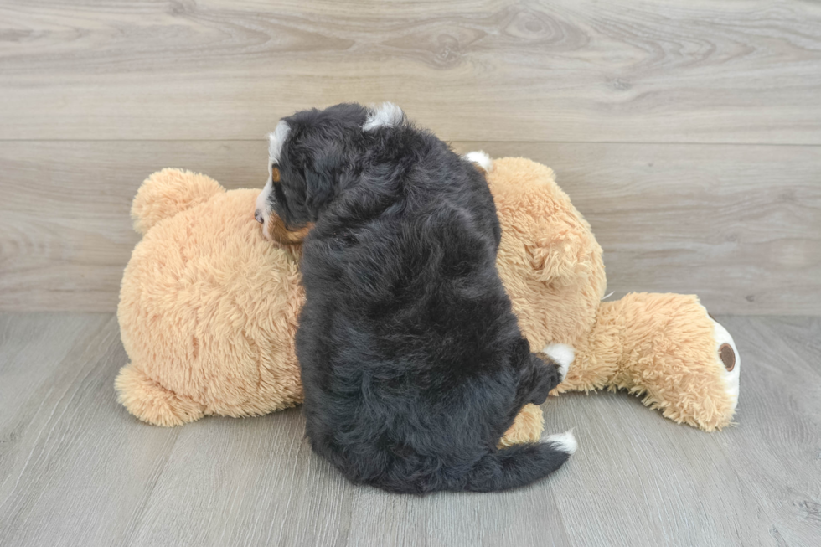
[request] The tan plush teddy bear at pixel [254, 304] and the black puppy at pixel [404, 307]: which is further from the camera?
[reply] That would be the tan plush teddy bear.
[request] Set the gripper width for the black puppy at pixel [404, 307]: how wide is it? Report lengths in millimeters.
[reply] That'd be about 178 mm.
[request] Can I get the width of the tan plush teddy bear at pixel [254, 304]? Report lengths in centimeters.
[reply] I'd put it at 30 cm.
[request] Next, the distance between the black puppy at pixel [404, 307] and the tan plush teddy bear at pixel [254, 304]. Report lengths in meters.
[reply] About 0.19 m, straight-line.
